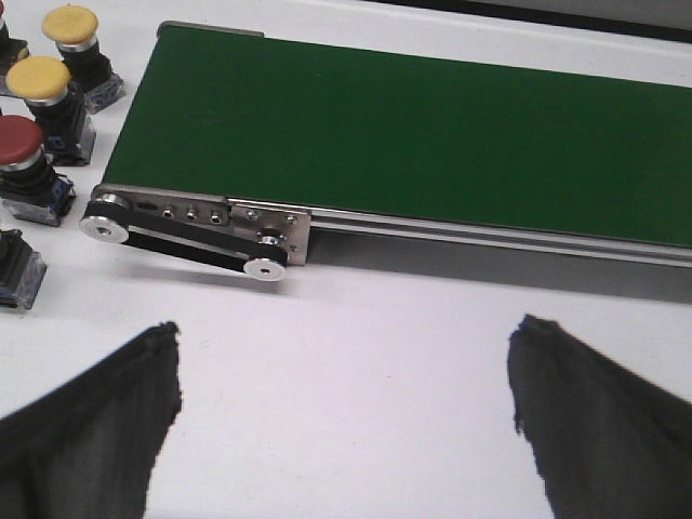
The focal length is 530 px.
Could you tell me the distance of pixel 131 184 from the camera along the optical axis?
0.320m

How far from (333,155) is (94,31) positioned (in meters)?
0.203

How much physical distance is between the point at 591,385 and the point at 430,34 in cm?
50.1

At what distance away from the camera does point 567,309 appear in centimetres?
38.3

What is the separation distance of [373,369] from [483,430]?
0.077 metres

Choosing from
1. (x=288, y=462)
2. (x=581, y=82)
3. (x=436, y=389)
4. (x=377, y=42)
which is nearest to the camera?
(x=288, y=462)

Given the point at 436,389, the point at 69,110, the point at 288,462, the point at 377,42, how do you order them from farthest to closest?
the point at 377,42 > the point at 69,110 > the point at 436,389 > the point at 288,462

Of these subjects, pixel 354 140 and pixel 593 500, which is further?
pixel 354 140

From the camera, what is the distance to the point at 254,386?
0.334 metres

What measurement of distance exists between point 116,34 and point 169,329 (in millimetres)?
467

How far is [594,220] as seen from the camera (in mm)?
337

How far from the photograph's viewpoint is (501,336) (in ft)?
1.203

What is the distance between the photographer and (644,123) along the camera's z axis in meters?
0.387

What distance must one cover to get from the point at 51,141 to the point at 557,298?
1.256ft

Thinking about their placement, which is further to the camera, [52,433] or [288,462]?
[288,462]

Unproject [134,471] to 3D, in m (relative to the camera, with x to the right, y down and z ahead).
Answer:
(-0.035, 0.039, 0.089)

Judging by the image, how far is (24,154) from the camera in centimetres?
32.1

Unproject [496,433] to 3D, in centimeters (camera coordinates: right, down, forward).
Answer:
(9.3, 12.3, 33.3)

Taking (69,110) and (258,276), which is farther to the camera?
(69,110)

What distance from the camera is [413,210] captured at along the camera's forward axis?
330 mm

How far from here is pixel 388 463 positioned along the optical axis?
0.318m

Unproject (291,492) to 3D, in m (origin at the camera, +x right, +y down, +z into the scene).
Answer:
(-0.032, 0.147, 0.306)

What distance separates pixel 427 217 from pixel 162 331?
0.242 metres
